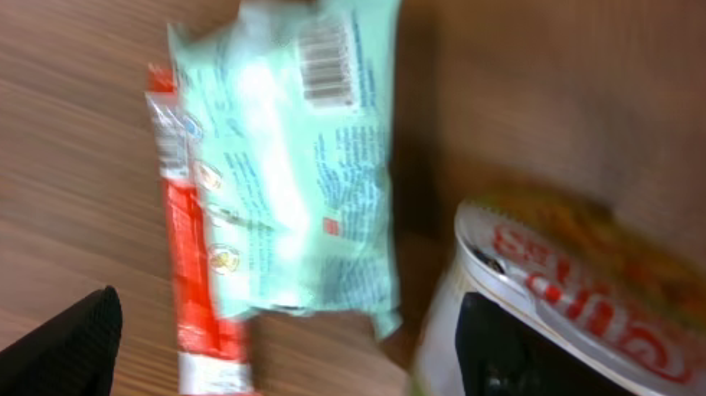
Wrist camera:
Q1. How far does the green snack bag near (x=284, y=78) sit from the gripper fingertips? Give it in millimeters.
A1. 67 mm

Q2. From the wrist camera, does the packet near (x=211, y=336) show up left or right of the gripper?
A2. Left

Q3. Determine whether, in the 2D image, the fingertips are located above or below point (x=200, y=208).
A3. Below

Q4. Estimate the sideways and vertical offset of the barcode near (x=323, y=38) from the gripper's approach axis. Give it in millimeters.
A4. Right by 10 mm, then up by 43 mm

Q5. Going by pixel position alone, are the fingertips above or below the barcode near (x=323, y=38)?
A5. Below

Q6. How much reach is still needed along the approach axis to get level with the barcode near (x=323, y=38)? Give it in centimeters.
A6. 6.1 cm

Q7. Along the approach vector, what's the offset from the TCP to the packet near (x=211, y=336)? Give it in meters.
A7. 0.077 m

